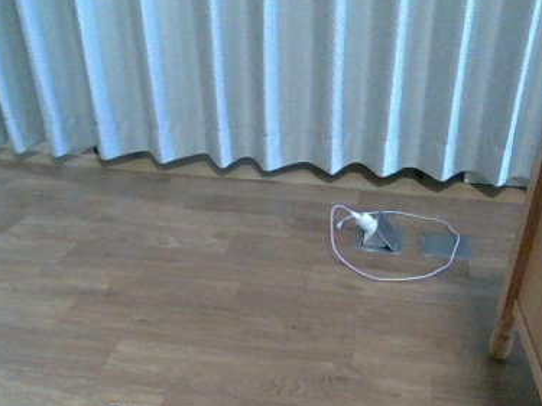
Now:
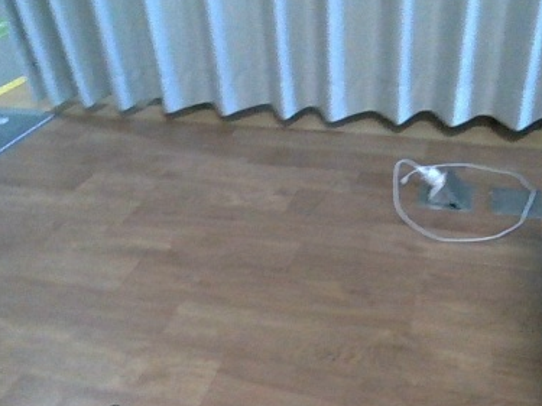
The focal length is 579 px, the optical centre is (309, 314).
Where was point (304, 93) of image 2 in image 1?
[240, 144]
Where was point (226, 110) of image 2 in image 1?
[163, 159]
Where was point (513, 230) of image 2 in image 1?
[443, 270]
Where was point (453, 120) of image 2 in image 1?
[382, 172]
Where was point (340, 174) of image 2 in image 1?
[277, 219]
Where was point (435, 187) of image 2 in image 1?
[369, 230]
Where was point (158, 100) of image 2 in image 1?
[93, 148]
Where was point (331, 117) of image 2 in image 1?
[267, 167]
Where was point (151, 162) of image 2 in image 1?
[86, 206]
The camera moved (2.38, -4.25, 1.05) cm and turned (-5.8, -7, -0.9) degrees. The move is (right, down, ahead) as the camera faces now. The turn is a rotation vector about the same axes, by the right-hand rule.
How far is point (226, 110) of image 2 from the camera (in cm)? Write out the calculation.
In image 1: (163, 159)
Lens distortion: small
Without the rotation = (163, 159) rotated by (5.8, 7, 0.9) degrees = (236, 97)
Shift in y = 97 - 110 = -13 px
Pixels from centre = 97 - 314 = -217 px
Depth = (focal length · move down - pixels from centre · move ahead) / shift = (579 · (-4.25) - (-217) · 1.05) / (-13) = (-2460.75 - (-227.85)) / (-13) = -2232.9 / (-13) = 171.8 cm
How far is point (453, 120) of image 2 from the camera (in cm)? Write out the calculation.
In image 1: (382, 172)
Lens distortion: small
Without the rotation = (382, 172) rotated by (5.8, 7, 0.9) degrees = (462, 106)
Shift in y = 106 - 120 = -14 px
Pixels from centre = 106 - 314 = -208 px
Depth = (focal length · move down - pixels from centre · move ahead) / shift = (579 · (-4.25) - (-208) · 1.05) / (-14) = (-2460.75 - (-218.4)) / (-14) = -2242.35 / (-14) = 160.2 cm
